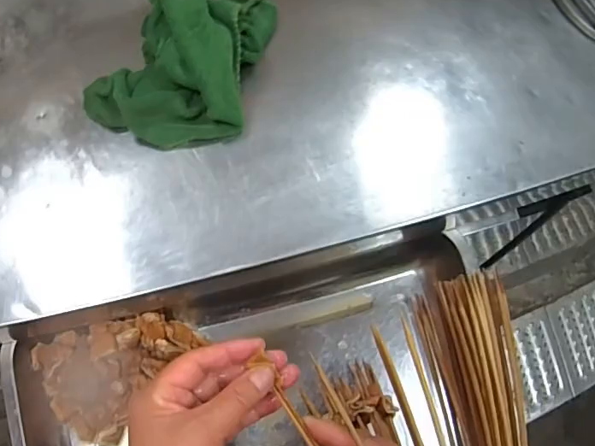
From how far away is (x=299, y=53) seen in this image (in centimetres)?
43.1

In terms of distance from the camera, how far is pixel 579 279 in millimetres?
1370

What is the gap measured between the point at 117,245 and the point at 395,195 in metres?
0.204

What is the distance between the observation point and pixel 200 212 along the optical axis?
36.4 cm

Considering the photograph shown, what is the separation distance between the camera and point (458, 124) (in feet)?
1.373

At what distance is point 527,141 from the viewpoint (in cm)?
42.4

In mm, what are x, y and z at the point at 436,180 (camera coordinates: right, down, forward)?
(108, -32, 394)

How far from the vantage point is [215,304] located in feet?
1.435

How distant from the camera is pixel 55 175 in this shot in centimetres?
36.2

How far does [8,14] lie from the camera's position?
1.388 ft

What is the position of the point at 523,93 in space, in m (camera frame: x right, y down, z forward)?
(0.217, -0.116, 0.449)

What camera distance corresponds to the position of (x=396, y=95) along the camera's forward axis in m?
0.423

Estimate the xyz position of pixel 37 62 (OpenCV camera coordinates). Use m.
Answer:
(-0.217, -0.142, 0.400)

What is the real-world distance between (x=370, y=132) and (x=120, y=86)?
7.52 inches

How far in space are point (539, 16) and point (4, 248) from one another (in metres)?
0.568
